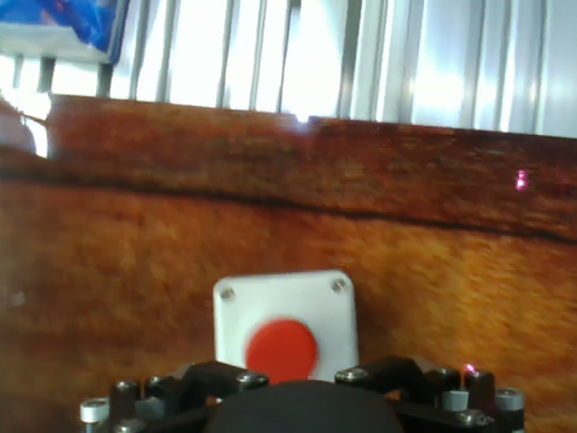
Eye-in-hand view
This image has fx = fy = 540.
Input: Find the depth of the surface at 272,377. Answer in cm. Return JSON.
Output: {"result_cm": 25.1}
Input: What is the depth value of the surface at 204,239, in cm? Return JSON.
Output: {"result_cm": 35.1}
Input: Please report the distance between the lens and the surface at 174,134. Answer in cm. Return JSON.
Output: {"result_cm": 35.7}
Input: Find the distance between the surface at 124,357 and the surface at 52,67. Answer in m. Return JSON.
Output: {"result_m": 0.196}
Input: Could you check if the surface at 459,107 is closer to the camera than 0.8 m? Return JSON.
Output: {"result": true}
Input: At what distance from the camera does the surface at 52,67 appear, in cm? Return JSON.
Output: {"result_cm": 36.7}
